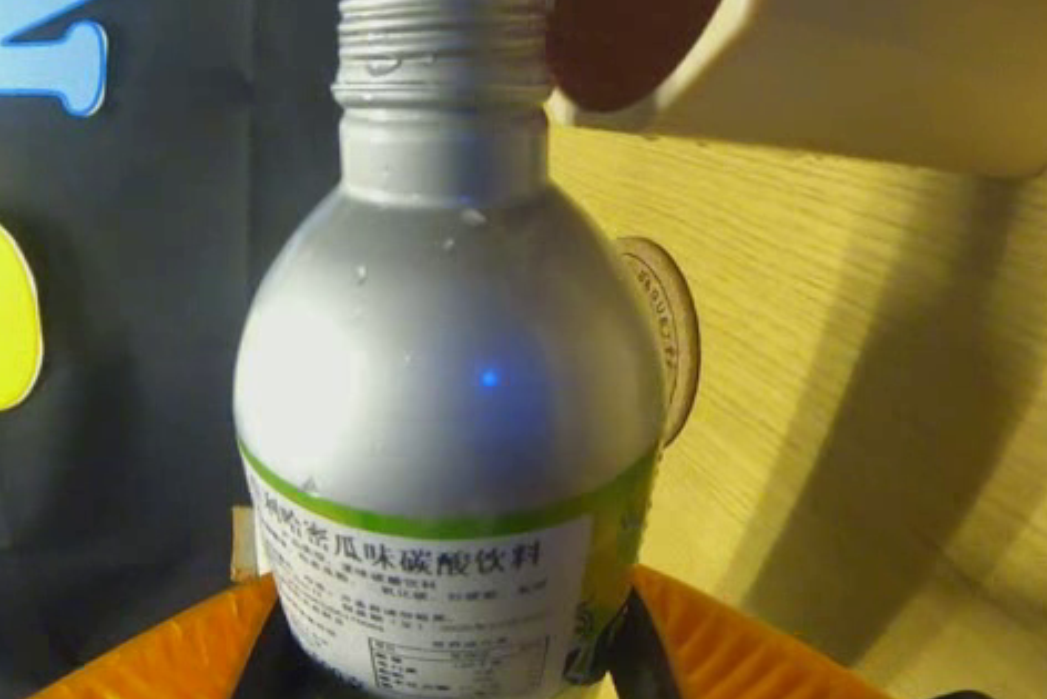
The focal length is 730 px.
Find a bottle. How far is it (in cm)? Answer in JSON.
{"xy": [444, 376], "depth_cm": 8.4}
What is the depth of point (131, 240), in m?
0.712
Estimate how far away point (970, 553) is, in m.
0.155
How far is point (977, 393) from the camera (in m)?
0.159
